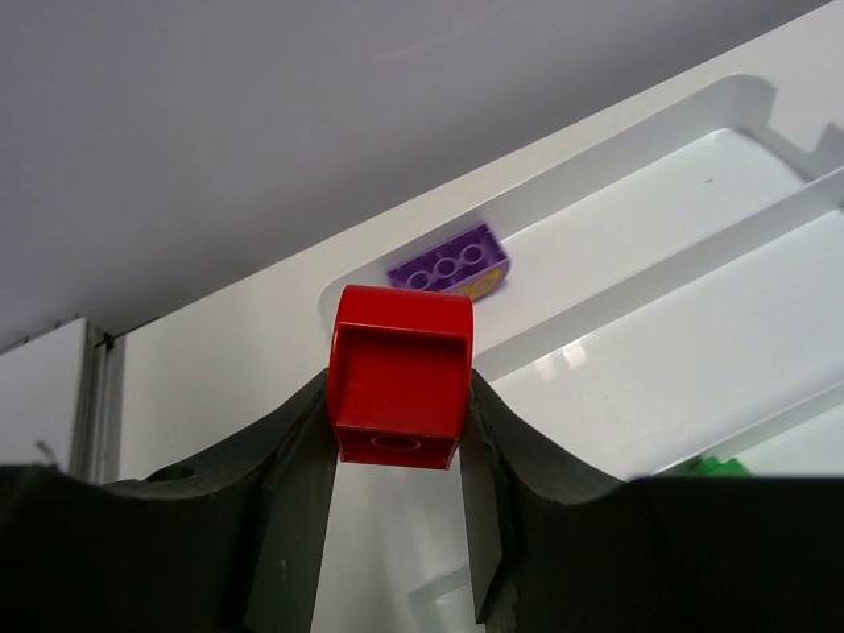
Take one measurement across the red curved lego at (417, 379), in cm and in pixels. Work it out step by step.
Physical span ≈ 3.3 cm
Edges: (328, 371), (469, 384)
Span in the image = √((469 - 328)² + (384 - 371)²) = 142 px
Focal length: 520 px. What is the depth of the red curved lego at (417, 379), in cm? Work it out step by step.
Distance = focal length · physical span / span in the image = 520 · 3.3 / 142 = 12.1 cm
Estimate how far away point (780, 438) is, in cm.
20.9
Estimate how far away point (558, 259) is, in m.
0.29
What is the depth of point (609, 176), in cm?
29.7
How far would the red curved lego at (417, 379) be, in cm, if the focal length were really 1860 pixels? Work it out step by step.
Distance = focal length · physical span / span in the image = 1860 · 3.3 / 142 = 43.2 cm
